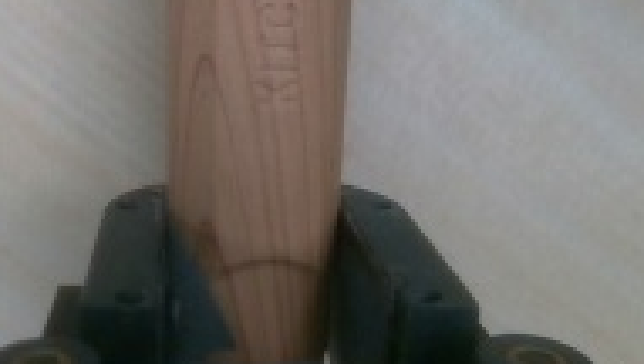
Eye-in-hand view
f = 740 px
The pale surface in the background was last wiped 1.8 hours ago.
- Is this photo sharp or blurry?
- blurry
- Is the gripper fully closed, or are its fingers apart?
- fingers apart, partly open
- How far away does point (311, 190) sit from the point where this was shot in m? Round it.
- It's about 0.09 m away.
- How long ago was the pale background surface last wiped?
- It was last wiped 1.8 hours ago.
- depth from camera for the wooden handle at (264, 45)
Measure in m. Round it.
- It's about 0.09 m away.
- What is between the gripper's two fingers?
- a wooden handle
